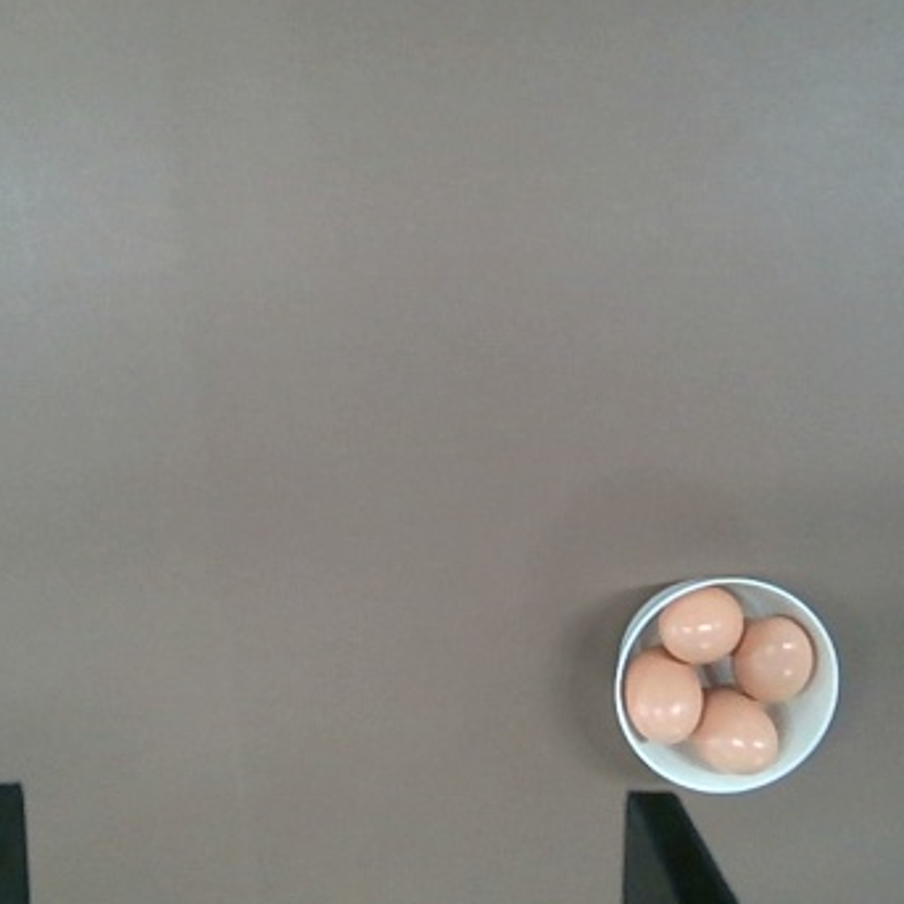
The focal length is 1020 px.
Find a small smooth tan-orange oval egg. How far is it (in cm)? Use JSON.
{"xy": [773, 660], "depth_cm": 54.1}
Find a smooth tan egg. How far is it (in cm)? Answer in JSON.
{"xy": [662, 689], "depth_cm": 53.5}
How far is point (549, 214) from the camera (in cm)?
55.2
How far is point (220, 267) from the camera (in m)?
0.557
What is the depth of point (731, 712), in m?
0.538
